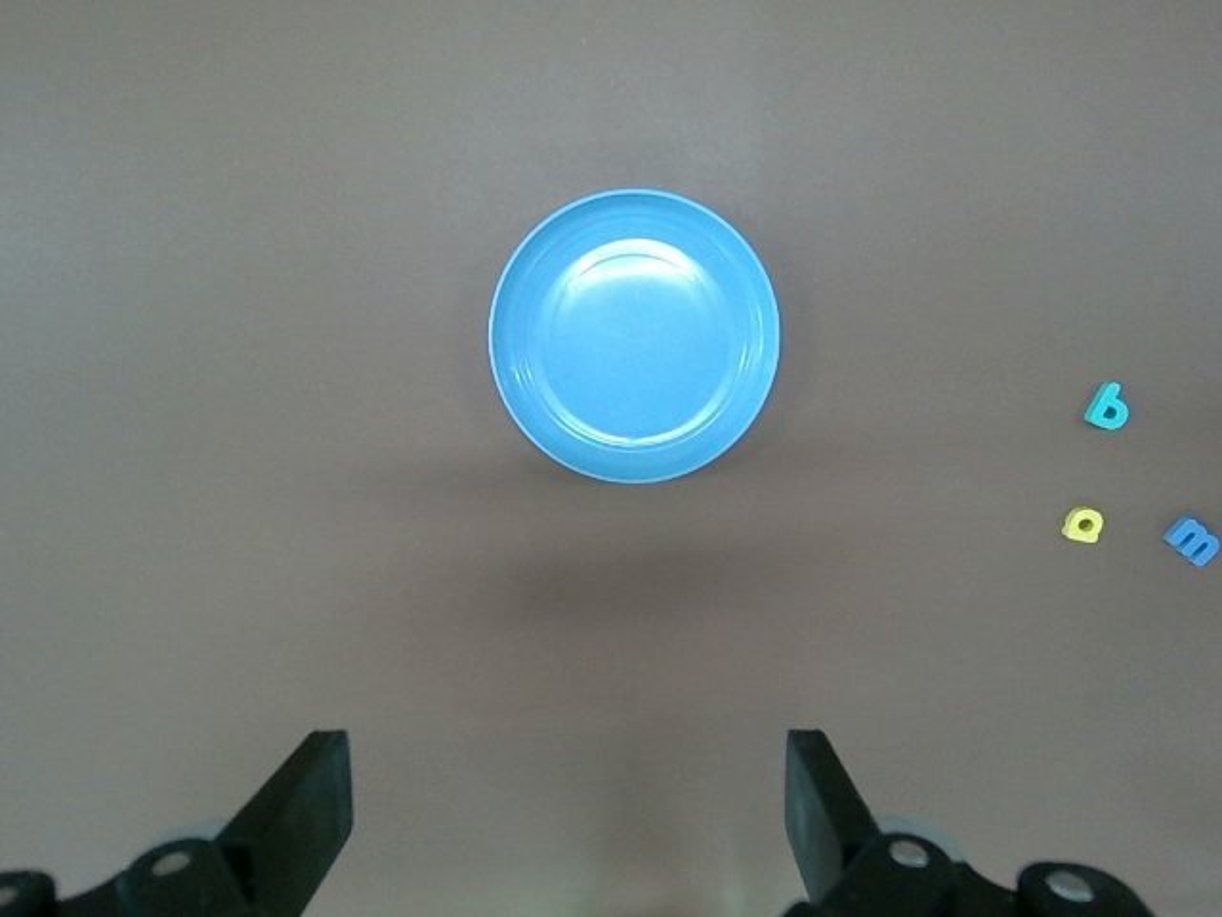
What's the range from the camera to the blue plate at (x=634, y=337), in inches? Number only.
20.5
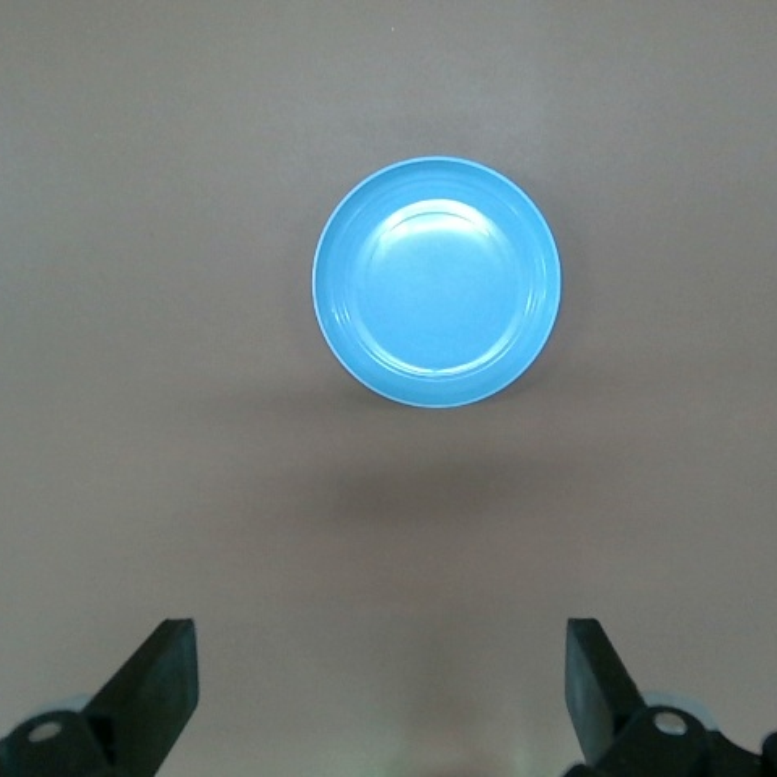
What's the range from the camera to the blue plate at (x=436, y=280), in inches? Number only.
20.3
